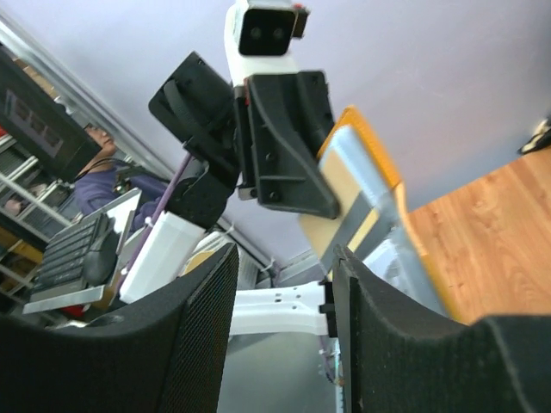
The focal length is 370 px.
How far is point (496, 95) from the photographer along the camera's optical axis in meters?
0.620

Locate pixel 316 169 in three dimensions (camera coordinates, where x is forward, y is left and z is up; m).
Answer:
(0.235, -0.026, 0.024)

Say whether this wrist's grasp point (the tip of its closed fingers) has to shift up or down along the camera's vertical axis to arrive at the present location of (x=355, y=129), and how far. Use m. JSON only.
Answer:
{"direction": "up", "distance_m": 0.062}

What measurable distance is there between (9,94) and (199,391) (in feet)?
2.323

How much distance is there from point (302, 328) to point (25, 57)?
651mm

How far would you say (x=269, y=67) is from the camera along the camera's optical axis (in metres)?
0.286

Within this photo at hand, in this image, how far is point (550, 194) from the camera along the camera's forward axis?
550 mm

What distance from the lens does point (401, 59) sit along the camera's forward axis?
0.607 m

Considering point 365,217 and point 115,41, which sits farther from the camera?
point 115,41

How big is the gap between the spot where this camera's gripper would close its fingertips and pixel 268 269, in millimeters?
769

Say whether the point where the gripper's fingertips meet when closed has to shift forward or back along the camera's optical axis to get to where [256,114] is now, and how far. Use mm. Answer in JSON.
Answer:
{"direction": "forward", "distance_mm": 121}

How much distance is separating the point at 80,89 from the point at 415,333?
77.7 centimetres

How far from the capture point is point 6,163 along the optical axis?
3828mm

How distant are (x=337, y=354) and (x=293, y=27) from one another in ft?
1.685

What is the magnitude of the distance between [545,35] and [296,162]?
1.876ft

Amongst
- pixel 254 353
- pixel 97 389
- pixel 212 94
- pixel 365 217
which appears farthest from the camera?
pixel 254 353

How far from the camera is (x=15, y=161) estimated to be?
12.697 feet

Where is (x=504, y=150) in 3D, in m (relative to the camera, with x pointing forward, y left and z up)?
(0.677, -0.438, 0.108)

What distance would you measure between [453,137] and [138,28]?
1.938ft

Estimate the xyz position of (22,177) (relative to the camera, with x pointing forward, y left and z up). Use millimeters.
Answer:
(3895, 2549, 293)

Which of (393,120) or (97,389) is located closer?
(97,389)

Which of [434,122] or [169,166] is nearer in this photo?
[434,122]

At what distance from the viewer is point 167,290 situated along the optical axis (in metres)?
0.099

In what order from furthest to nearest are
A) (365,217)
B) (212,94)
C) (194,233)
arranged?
(194,233)
(212,94)
(365,217)

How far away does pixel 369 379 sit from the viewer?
79 mm

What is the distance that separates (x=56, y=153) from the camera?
2.330 feet

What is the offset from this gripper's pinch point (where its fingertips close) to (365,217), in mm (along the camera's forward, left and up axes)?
(56, -46, 13)
